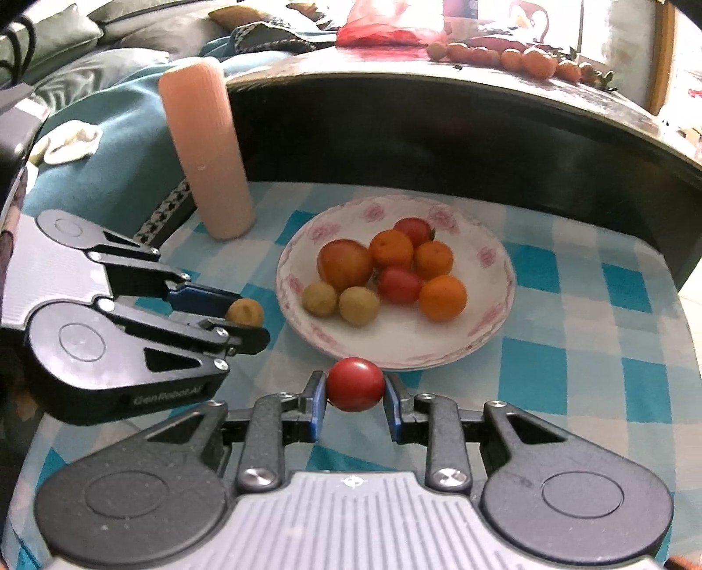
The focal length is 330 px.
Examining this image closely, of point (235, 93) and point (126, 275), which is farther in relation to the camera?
point (235, 93)

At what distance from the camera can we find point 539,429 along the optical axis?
0.07m

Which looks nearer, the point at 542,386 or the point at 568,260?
the point at 542,386

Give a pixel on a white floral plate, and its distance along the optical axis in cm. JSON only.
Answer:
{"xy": [489, 331], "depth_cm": 19.2}

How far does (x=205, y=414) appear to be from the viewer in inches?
3.21

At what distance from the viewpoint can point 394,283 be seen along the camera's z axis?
229mm

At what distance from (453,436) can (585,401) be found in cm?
17.7

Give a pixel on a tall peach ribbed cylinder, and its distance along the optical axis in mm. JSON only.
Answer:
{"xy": [210, 149], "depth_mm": 237}

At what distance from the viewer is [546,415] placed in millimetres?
180

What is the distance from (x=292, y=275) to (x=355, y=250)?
1.99 inches

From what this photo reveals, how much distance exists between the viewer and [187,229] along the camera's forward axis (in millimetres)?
334

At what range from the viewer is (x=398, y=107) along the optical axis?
0.855ft

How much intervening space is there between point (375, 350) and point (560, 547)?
18.3cm

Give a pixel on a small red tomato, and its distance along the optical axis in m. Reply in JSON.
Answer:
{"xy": [356, 384], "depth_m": 0.125}

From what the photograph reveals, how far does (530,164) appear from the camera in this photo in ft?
0.85

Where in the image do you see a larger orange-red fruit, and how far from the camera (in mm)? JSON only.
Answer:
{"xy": [345, 264], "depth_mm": 225}

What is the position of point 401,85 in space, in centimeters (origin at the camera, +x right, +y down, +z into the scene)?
(4.3, -19.3, 23.9)

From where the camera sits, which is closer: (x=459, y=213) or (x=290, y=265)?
(x=290, y=265)

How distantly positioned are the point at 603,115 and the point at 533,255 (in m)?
0.15

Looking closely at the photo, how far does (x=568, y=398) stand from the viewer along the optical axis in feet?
0.60

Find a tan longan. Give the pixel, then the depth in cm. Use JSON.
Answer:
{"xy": [245, 312], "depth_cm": 17.8}

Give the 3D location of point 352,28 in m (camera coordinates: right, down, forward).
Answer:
(-0.001, -0.590, 0.511)
